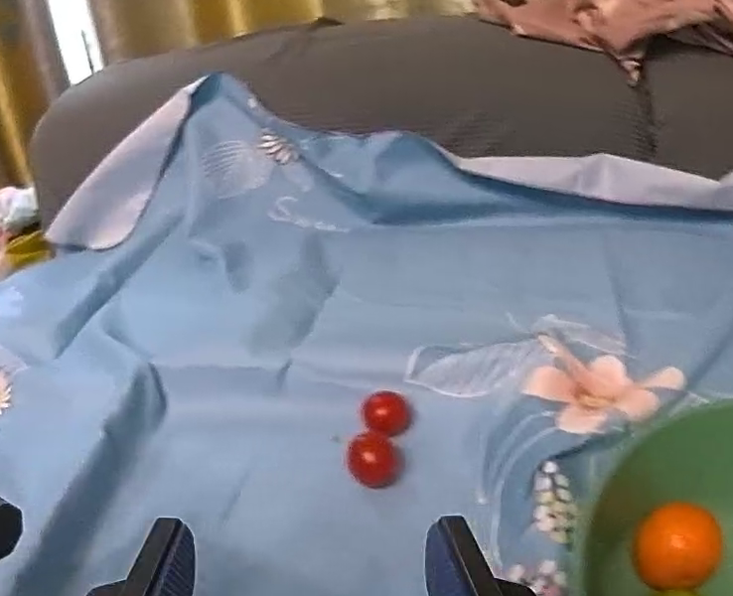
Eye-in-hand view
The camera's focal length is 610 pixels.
Could you tell me how far apart the spot at (x=51, y=415) and the spot at (x=576, y=15) really are? Tell me briefly.
=> approx 685 millimeters
i need the depth for the spot at (x=520, y=553)
Tell me briefly.
=> Roughly 266 millimeters from the viewpoint.
Work out how far the spot at (x=606, y=250) is from the camera's viewpoint. Tell me briefly.
=> Roughly 540 millimeters.
What distance is the spot at (x=576, y=15) from the camera at? Answer in a sentence.
=> The spot at (x=576, y=15) sits about 640 millimeters away.
Tell me how far it is between the spot at (x=327, y=278) and the spot at (x=392, y=534). Answer in a sentence.
=> They're about 272 millimeters apart.
What distance is there between the spot at (x=606, y=250) and the spot at (x=520, y=553)? Tell me briefly.
=> Looks like 354 millimeters.
Depth of the spot at (x=392, y=534) from the viewer? Answer in a sentence.
=> I'd estimate 313 millimeters.
What is the depth value of the spot at (x=327, y=278)? Tell me briefly.
=> Roughly 539 millimeters.
